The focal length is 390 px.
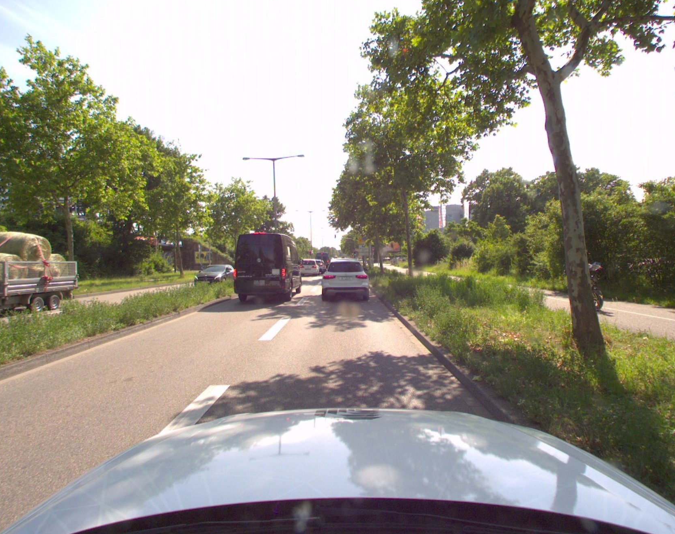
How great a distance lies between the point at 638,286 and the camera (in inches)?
560

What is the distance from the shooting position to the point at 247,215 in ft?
171

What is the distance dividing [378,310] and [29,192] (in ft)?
59.2

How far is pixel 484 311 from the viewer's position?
9.74 meters

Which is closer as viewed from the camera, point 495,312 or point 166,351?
point 166,351

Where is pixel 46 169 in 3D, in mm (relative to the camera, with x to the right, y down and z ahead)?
(-12883, -4264, 17436)

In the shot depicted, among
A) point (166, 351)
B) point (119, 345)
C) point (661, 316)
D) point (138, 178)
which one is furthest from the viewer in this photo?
point (138, 178)

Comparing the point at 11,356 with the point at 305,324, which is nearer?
the point at 11,356

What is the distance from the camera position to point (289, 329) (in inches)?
352

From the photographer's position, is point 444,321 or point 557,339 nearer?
point 557,339

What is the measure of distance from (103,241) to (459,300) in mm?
47493

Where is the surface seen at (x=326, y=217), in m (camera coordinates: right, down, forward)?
(-1.85, -7.96, 63.68)

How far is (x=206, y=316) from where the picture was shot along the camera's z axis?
1123 cm

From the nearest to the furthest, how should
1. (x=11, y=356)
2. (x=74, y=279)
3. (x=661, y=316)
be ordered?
(x=11, y=356) < (x=661, y=316) < (x=74, y=279)

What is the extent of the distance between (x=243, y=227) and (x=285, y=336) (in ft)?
163

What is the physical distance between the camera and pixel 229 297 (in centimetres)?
1600

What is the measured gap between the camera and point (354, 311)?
11.9 metres

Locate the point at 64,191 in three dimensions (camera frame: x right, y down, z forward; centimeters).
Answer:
(-1398, -383, 2021)

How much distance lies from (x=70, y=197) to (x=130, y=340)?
802 inches

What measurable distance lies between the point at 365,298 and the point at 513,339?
28.7 feet

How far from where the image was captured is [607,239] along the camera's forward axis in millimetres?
15943

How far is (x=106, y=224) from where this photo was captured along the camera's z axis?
45.1 metres

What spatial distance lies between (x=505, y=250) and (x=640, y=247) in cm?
1090
